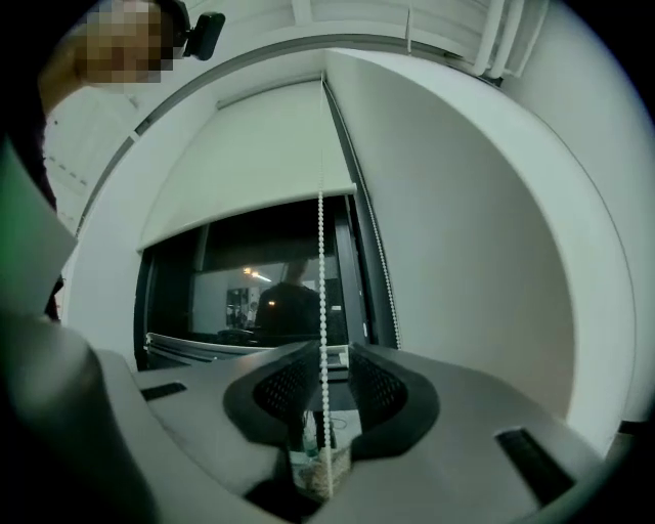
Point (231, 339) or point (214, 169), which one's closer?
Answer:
Going with point (231, 339).
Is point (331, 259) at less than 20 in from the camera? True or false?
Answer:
True
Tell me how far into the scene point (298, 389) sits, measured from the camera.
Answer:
Close to 2.8 in.
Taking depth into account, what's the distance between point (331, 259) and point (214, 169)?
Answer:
Roughly 19.9 in in a straight line.
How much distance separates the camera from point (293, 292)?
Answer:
Close to 13.5 in.
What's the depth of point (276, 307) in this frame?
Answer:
13.1 in or so.
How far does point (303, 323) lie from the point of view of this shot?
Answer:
Depth: 12.5 in.
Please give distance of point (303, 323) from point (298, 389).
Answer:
Around 10.1 in, point to point.
